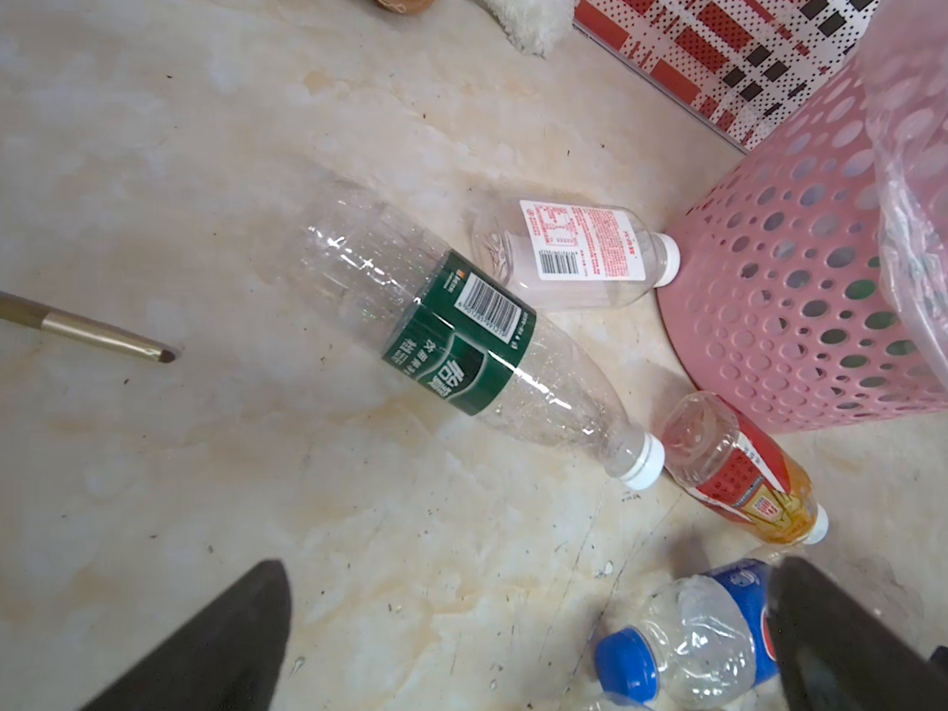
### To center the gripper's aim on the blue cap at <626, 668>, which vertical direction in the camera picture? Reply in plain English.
Shift down.

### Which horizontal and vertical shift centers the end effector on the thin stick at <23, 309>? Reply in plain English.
Approximately 19.7 centimeters to the left and 0.0 centimeters up.

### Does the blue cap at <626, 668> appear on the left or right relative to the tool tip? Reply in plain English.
It's right for the blue cap at <626, 668>.

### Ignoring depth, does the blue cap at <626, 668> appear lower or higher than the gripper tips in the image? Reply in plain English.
The blue cap at <626, 668> is lower in the image.

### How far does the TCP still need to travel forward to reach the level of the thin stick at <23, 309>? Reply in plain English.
About 11.0 centimeters, forward only.

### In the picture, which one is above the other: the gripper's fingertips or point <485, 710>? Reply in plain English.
The gripper's fingertips appear above point <485, 710> in the picture.

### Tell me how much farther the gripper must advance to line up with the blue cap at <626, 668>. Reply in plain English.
About 8.0 centimeters, forward only.

